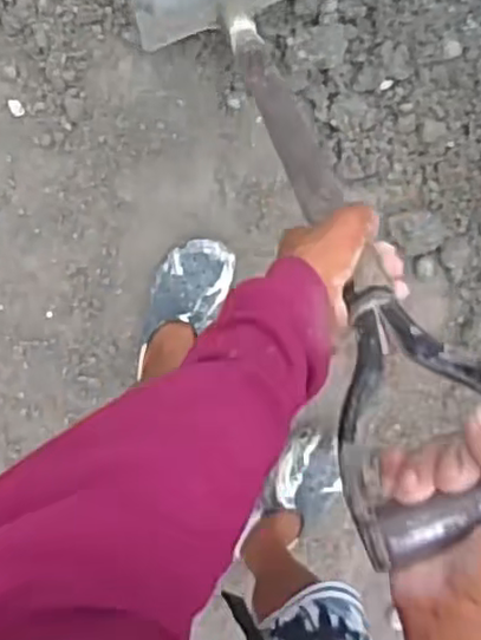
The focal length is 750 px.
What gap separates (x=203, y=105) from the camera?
1.150 meters

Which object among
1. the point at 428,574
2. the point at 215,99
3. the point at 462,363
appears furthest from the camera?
the point at 215,99

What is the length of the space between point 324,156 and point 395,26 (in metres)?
0.210

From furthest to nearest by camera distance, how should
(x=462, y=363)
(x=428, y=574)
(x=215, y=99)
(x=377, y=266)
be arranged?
(x=215, y=99) → (x=377, y=266) → (x=462, y=363) → (x=428, y=574)

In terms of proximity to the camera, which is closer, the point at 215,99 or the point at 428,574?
the point at 428,574

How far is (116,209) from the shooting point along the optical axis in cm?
118.3

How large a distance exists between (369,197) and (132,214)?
1.225 ft

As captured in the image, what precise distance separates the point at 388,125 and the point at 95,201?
1.526 ft

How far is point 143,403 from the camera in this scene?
40.5 cm

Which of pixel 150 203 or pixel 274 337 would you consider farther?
pixel 150 203

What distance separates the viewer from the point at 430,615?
373 millimetres

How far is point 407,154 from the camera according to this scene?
1.112 metres

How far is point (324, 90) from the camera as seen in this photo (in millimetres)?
1110

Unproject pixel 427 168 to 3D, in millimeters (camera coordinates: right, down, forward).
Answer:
(280, -230, 1133)

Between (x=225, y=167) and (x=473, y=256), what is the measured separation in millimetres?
408

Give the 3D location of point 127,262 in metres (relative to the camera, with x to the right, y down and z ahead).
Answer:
(-0.182, -0.093, 1.192)

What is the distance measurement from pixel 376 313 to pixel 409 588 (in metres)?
0.170

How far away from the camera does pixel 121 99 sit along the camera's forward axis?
3.818 feet

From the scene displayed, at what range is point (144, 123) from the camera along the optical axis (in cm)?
116.1

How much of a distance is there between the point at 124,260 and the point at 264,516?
0.460 metres

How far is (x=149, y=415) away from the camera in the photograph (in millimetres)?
398

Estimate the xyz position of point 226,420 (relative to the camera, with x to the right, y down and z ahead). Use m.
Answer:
(-0.008, 0.052, 0.393)

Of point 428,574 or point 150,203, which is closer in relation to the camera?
point 428,574
